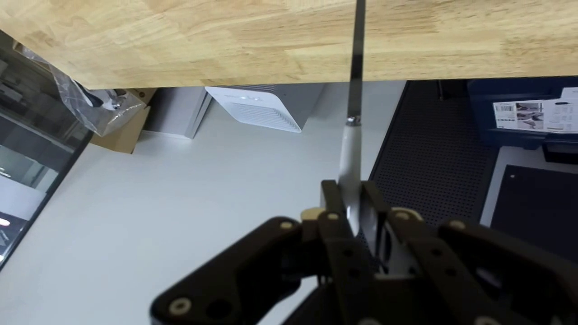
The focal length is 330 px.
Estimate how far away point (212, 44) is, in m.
0.534
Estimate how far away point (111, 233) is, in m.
1.688
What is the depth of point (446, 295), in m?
0.078
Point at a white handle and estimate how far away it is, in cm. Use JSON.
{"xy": [350, 164], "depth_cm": 15.6}
